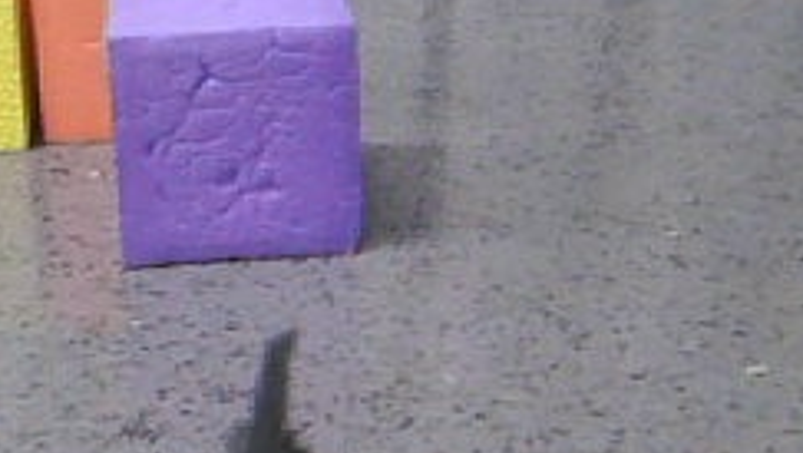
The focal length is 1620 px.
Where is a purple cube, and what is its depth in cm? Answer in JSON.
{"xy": [236, 57], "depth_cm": 37.4}
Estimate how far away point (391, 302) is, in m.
0.371
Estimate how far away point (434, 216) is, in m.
0.413
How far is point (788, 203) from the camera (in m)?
0.411
